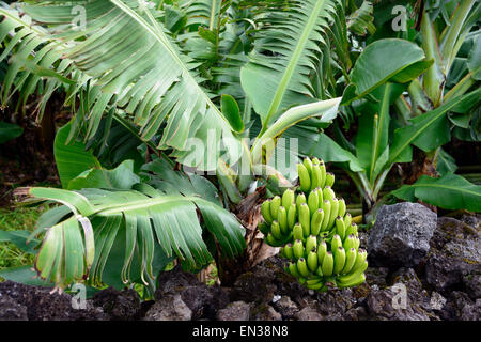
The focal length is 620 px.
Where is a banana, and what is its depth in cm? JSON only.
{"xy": [305, 219], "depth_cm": 279.9}
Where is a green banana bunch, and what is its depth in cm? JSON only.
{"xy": [314, 232], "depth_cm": 280.9}
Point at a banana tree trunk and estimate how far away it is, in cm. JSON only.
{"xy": [251, 241], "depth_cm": 309.4}
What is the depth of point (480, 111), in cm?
414.9
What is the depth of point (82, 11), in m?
2.691
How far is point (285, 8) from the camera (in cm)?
347.8
